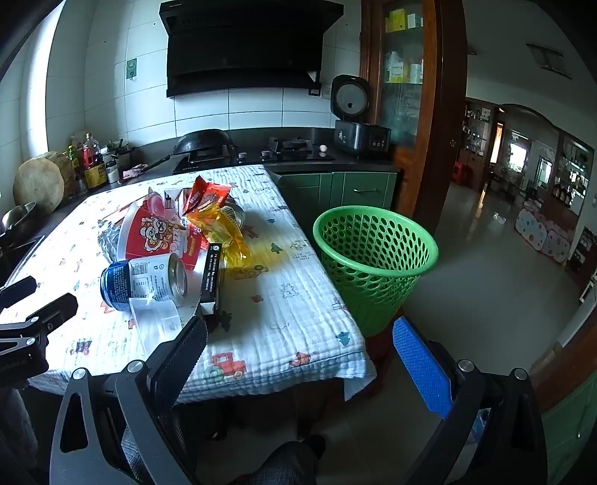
Input: How far is the point at column 488, row 219 from where the picture was taken? Answer in m. Round it. Number only.
Output: 2.61
Input: Can you estimate how far the point at column 129, row 290 is from the point at column 337, row 98? Answer in m. Round it. Number only.
Output: 1.39
Input: How far back from the lens is the point at column 409, row 414? Answer in m. Round it. Number only.
Output: 0.75
Input: The point at column 201, row 157 and the point at column 188, row 311: which of them is farther from the lens?
Output: point at column 201, row 157
Input: What is the distance between the camera and the point at column 264, row 102? Answer in m. Round it. Number only.
Output: 1.16
Input: Tell me the distance from the viewpoint to the point at column 337, row 98. Answer in m. Round it. Number only.
Output: 1.12
Input: How far are the point at column 188, row 311 and the point at column 264, row 102 from each other? Answer in m. Round it. Number only.
Output: 1.33
Input: Looking at this photo, what's the depth of the point at column 129, row 290? Answer in m. Round it. Number only.
Output: 0.22
